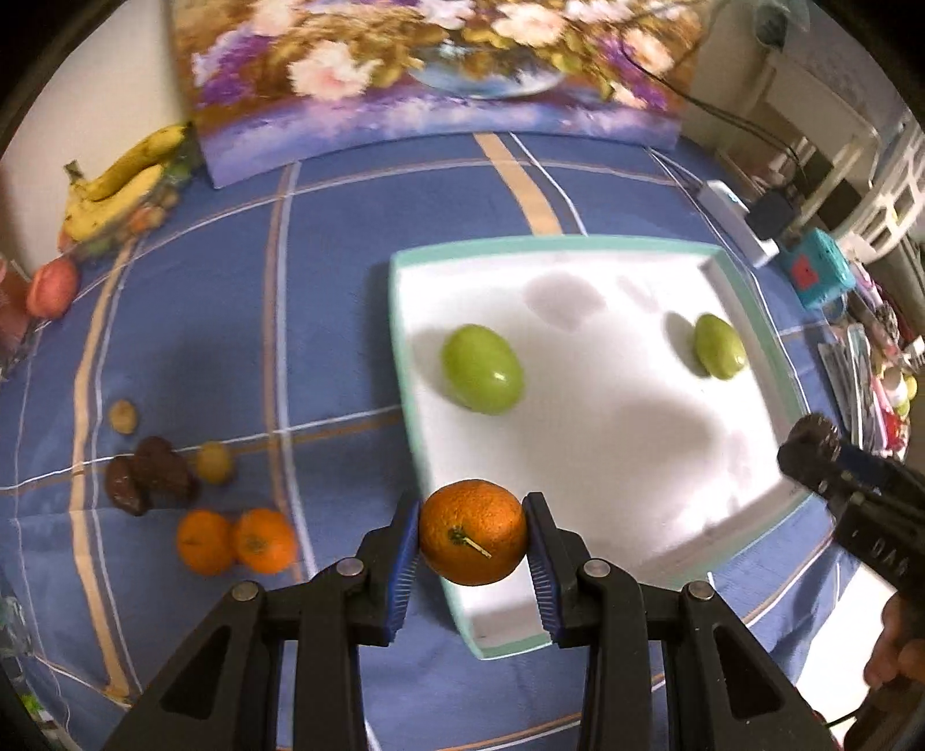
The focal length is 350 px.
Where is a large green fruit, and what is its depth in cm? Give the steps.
Location: (483, 371)
Opposite edges: (460, 327), (503, 412)
Span in pixels = √((503 - 460)² + (412 - 327)²) = 95 px
Physical span ≈ 4.9 cm
Depth = focal length × physical span / span in pixels = 350 × 4.9 / 95 = 18.1 cm
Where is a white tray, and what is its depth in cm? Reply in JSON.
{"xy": [650, 457], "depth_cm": 20.4}
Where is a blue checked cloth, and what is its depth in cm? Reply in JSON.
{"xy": [242, 327], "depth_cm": 21.1}
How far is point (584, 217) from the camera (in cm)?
26.2
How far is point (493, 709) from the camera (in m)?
0.148
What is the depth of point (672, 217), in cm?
28.9
